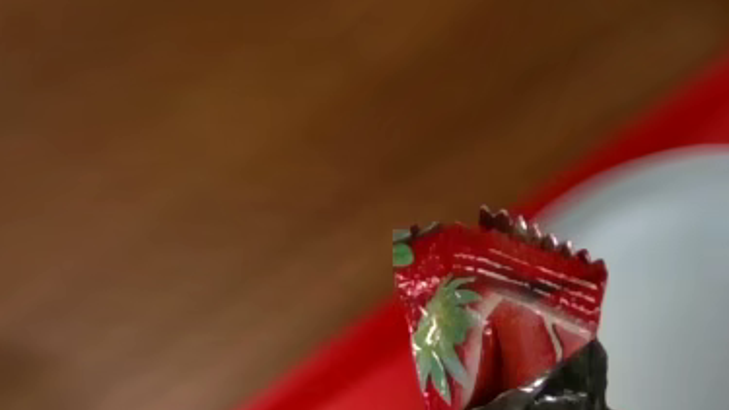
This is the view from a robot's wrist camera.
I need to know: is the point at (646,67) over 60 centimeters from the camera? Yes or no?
No
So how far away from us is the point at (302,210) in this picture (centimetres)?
Estimated at 28.1 centimeters.
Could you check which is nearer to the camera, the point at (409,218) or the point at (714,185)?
I'd say the point at (714,185).
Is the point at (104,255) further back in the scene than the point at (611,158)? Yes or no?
Yes
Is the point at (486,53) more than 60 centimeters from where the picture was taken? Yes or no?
No
